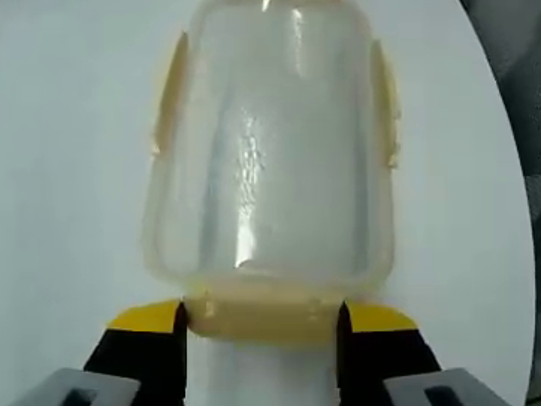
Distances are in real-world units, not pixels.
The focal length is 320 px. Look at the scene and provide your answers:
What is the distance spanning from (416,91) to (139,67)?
0.840 feet

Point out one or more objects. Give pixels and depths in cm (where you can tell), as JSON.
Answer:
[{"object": "white table", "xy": [12, 182], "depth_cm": 25.1}, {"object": "clear plastic container", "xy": [266, 152]}]

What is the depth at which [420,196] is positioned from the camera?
0.21m

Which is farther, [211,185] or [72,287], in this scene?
[72,287]

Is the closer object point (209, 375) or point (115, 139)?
point (209, 375)

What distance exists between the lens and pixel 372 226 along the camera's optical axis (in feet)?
0.61

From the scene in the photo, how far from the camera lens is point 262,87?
188 mm

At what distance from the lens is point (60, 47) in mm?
299

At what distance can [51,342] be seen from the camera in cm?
20.4

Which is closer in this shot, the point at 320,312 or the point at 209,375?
the point at 320,312

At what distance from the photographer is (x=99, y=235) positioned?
0.741 feet

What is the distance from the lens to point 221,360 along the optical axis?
19.3cm

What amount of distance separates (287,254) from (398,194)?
0.09m

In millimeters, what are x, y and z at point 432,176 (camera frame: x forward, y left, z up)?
(212, -120, 16)

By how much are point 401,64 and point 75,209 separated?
0.31 metres

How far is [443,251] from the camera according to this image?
7.78 inches

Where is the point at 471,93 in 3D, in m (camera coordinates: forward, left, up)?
(0.227, -0.179, 0.091)

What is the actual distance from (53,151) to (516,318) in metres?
0.43
